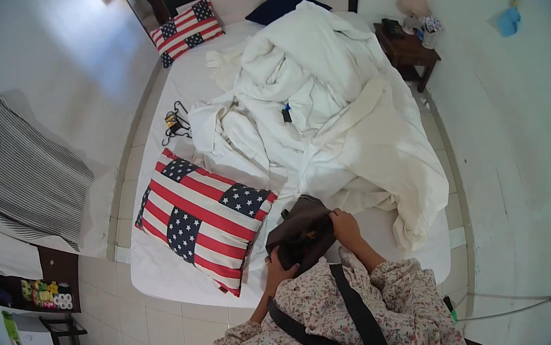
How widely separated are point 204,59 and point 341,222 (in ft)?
4.542

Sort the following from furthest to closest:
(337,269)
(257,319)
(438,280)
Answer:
1. (438,280)
2. (257,319)
3. (337,269)

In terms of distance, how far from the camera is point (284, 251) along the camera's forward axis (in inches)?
26.87

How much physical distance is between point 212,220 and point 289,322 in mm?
462

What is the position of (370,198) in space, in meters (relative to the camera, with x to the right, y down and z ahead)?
(0.373, 0.101, 0.779)

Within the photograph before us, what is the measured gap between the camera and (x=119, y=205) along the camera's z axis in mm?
1687

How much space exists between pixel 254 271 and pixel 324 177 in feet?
1.445

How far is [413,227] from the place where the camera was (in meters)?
0.700

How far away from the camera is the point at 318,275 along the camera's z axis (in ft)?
1.266

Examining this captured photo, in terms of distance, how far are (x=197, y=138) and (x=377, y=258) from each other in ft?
2.897

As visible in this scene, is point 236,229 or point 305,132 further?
point 305,132

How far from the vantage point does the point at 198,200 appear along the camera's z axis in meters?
0.691

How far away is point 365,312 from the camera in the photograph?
8.65 inches

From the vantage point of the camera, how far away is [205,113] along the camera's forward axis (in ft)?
3.046

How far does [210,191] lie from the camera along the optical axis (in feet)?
2.327

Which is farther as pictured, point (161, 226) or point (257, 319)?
point (161, 226)

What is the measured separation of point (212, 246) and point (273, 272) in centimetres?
23.8

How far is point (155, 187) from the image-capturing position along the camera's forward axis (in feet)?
2.562

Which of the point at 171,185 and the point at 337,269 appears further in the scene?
the point at 171,185

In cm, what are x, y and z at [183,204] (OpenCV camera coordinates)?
(-32.1, 11.4, 69.8)

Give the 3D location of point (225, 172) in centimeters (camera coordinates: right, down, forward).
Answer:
(-20.3, -0.2, 85.1)

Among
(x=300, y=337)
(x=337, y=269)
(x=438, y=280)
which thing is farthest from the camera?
(x=438, y=280)

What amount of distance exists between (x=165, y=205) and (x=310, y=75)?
77.3 centimetres
